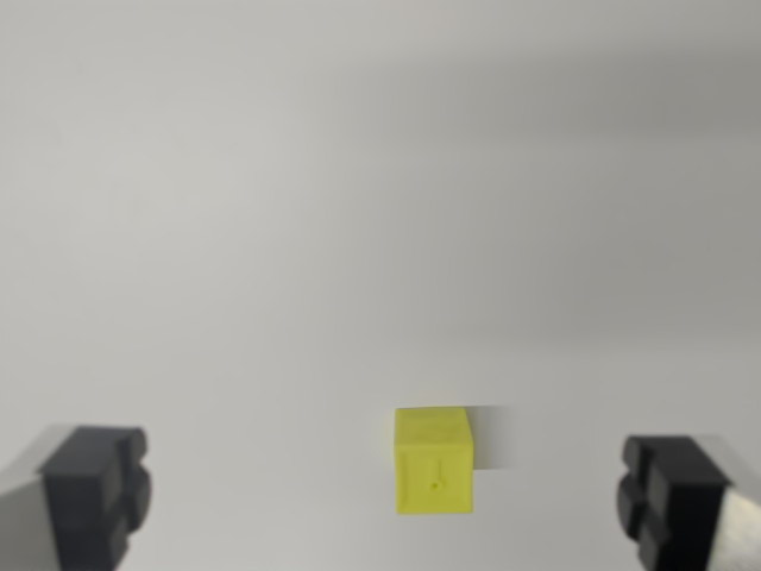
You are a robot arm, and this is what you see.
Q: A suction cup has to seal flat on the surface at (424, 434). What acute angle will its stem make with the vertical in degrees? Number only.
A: 88
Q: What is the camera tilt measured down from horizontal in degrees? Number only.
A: 75
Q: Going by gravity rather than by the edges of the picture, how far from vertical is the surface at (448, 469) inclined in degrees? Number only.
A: 86
